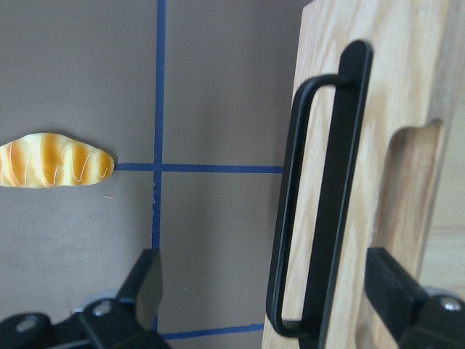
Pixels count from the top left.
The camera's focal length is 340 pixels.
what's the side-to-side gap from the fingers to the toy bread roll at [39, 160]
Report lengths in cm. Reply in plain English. The lateral move that lines the hand up with the toy bread roll at [39, 160] is 20.3 cm to the left.
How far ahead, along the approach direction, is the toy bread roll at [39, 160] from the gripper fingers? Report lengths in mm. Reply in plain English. The approach-axis offset between the TCP and the toy bread roll at [39, 160] is 163 mm.
